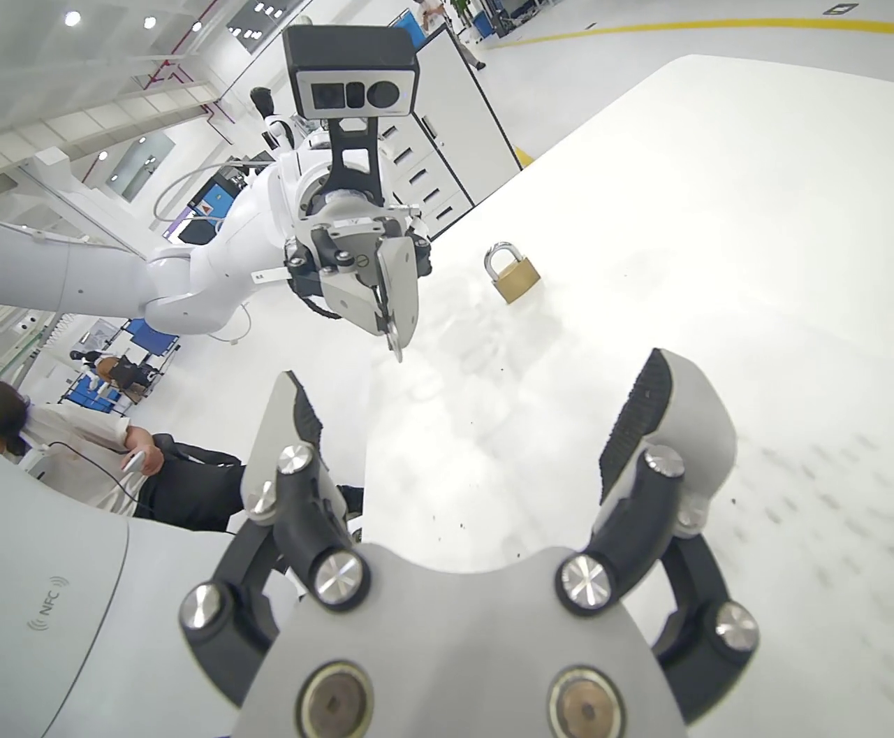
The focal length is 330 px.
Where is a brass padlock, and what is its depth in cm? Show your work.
Location: (519, 275)
Opposite edges: (492, 281), (525, 257)
Span in pixels = √((525 − 492)² + (281 − 257)²) = 41 px
True span ≈ 4.1 cm
Distance from the camera = focal length × true span / span in pixels = 330 × 4.1 / 41 = 33.0 cm
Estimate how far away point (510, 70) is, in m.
3.87
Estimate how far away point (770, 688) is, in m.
0.12
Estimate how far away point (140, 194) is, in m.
4.79
